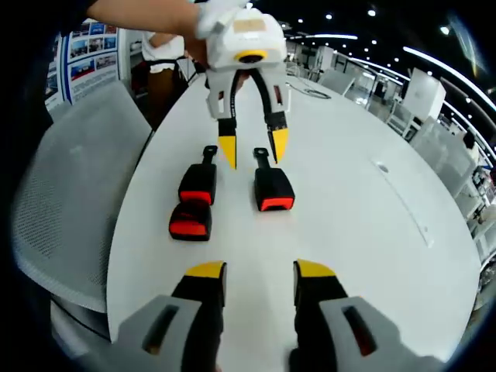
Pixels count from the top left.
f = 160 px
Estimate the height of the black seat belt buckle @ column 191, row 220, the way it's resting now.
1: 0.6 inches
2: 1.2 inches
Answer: 2
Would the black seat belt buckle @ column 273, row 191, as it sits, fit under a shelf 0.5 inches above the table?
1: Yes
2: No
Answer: 2
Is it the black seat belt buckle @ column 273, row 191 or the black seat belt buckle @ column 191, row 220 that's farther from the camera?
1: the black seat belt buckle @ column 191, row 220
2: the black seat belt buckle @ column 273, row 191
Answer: 2
